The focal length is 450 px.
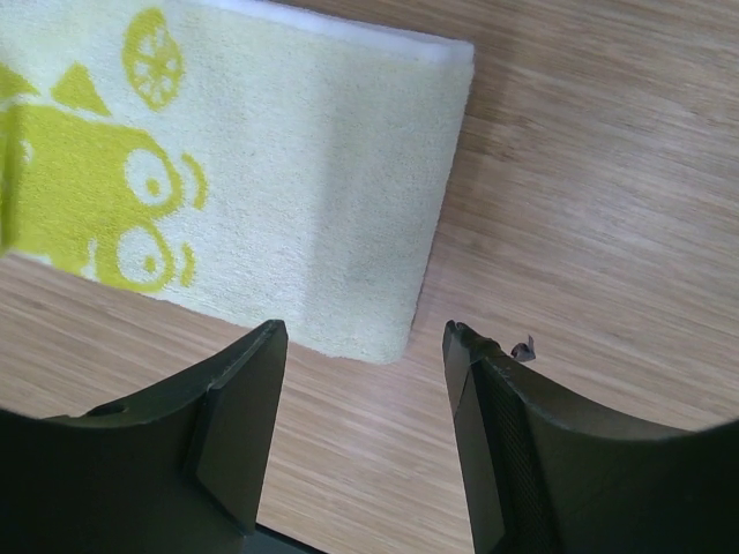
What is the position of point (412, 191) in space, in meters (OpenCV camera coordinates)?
(0.015, -0.031, 0.164)

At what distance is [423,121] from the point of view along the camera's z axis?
15.3 centimetres

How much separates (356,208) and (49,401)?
26.8cm

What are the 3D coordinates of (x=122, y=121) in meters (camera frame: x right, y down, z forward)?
(-0.097, -0.060, 0.175)

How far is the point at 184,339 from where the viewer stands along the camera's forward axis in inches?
9.44

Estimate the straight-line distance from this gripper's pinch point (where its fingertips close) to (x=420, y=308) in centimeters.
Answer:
5.2

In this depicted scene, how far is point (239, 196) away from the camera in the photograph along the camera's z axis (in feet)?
0.58

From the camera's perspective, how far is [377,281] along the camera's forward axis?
0.18 m

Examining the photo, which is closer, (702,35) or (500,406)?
(500,406)

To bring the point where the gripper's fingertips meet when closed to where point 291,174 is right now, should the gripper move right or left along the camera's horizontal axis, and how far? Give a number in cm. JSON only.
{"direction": "left", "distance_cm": 2.7}

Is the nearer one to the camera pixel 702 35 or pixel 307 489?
pixel 702 35

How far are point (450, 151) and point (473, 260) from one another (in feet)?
0.15

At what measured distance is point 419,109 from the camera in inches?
5.96

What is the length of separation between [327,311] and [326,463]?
0.365 ft

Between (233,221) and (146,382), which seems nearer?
(233,221)

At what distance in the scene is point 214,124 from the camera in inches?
6.56

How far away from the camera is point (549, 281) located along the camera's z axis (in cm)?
17.5

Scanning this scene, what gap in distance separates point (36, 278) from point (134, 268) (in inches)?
3.65

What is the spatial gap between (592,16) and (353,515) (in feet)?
0.89

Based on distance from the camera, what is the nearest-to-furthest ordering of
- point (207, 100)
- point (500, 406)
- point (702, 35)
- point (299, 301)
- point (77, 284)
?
point (500, 406) → point (702, 35) → point (207, 100) → point (299, 301) → point (77, 284)

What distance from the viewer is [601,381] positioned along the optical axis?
188 millimetres

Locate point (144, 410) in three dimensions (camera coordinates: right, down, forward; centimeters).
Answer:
(-3.8, 2.3, 7.6)

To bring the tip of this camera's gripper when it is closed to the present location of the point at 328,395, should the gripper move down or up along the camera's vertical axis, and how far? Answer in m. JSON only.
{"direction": "down", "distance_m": 0.043}

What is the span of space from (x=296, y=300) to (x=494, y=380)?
0.368 feet

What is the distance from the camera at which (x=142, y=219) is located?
7.54 inches

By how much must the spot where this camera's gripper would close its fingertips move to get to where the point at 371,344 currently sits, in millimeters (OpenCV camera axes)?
(3, 11, 47)

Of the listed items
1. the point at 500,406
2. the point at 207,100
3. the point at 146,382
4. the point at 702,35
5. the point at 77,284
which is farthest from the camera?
the point at 146,382
